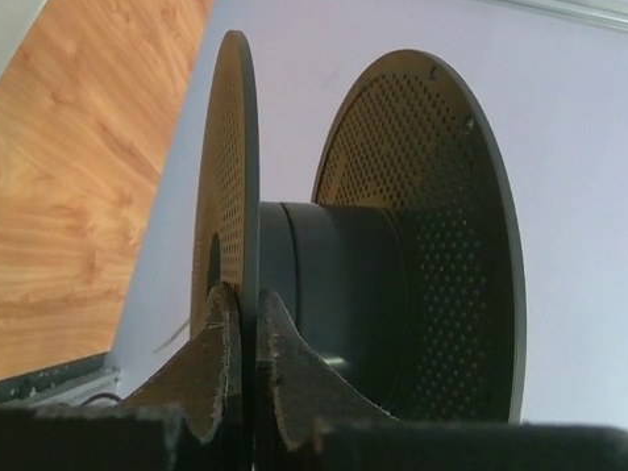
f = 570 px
the surface at (x=535, y=216) depth (from camera): 0.896 m
the surface at (x=113, y=70) depth (from camera): 0.552 m
the surface at (x=77, y=105) depth (from camera): 0.495 m
the surface at (x=412, y=90) depth (from camera): 0.192 m
the surface at (x=589, y=325) depth (from camera): 0.881 m
